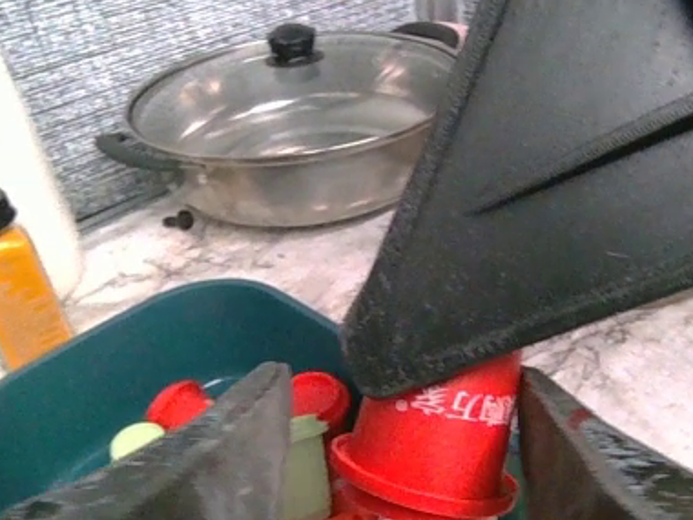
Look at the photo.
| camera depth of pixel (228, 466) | 4.0 inches. |
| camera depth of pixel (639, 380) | 14.8 inches. |
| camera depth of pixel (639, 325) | 16.3 inches. |
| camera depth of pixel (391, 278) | 4.4 inches. |
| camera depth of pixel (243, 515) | 4.2 inches. |
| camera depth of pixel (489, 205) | 4.1 inches. |
